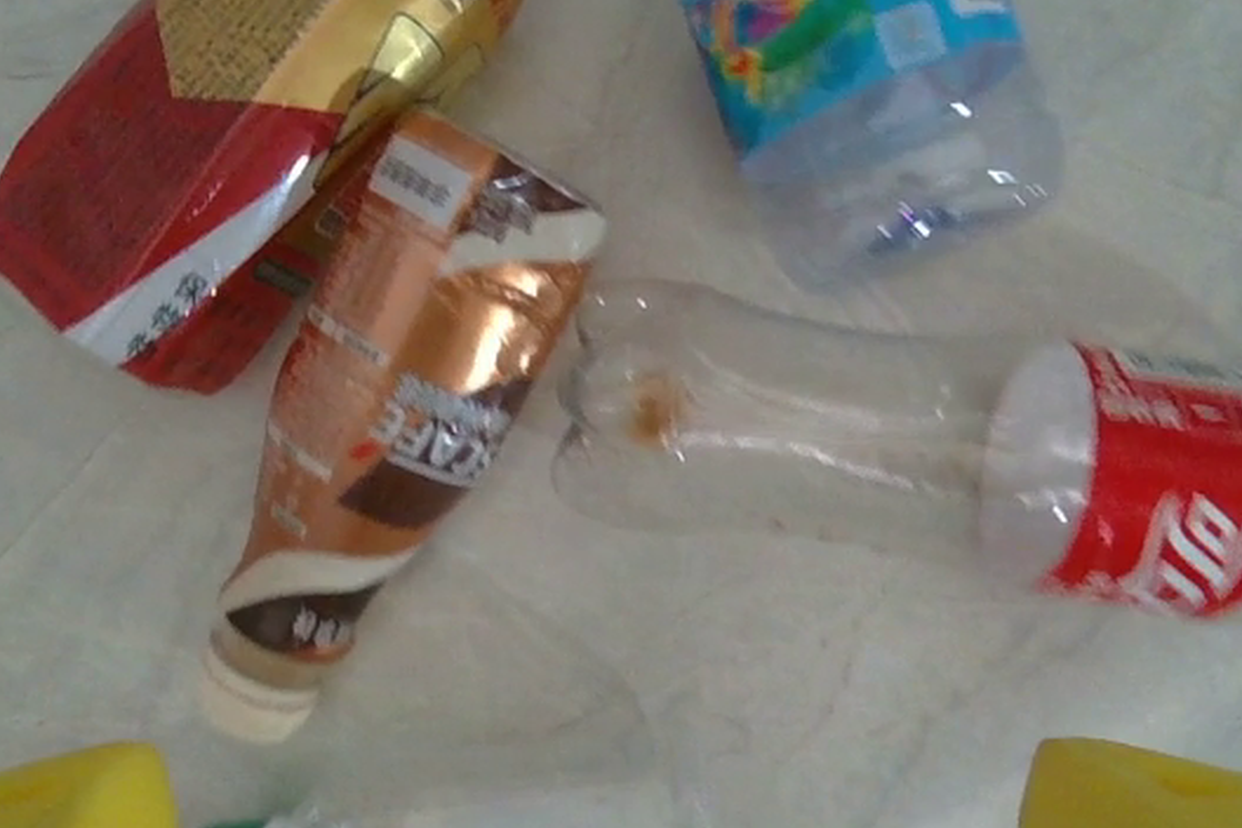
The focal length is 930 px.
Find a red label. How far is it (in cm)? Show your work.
Location: (1191, 518)
Edges: (1162, 609), (1197, 363)
Size in pixels = √((1197 - 1162)² + (609 - 363)²) = 248 px
Real size ≈ 5.8 cm
Distance = focal length × real size / size in pixels = 930 × 5.8 / 248 = 21.8 cm
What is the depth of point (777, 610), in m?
0.262
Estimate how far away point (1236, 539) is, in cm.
19.9
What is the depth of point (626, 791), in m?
0.224
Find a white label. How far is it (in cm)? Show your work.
Location: (417, 179)
Edges: (405, 211), (436, 155)
Size in pixels = √((436 - 405)² + (211 - 155)²) = 64 px
Real size ≈ 1.4 cm
Distance = focal length × real size / size in pixels = 930 × 1.4 / 64 = 20.3 cm
